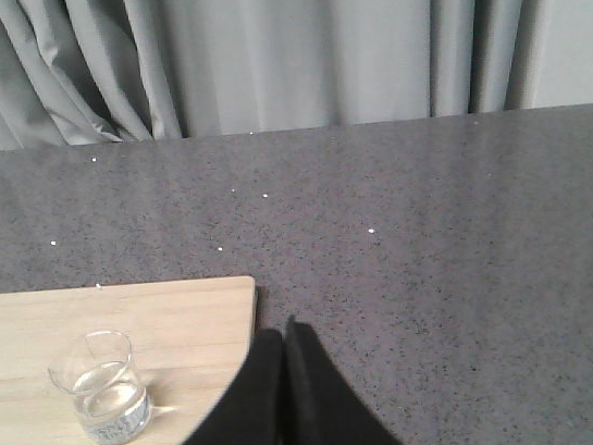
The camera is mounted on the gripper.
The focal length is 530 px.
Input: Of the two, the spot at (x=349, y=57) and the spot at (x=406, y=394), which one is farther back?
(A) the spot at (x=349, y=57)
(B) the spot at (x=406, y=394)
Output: (A) the spot at (x=349, y=57)
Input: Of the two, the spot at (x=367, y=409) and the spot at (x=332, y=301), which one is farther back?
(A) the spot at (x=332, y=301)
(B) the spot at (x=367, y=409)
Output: (A) the spot at (x=332, y=301)
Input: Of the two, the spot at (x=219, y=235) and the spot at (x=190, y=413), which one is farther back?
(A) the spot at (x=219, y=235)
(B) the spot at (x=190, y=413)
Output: (A) the spot at (x=219, y=235)
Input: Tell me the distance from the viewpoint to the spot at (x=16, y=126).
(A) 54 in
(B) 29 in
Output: (B) 29 in
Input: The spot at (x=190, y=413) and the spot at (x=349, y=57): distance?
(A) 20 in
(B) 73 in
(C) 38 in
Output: (A) 20 in
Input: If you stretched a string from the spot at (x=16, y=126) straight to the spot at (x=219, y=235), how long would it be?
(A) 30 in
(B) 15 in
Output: (B) 15 in
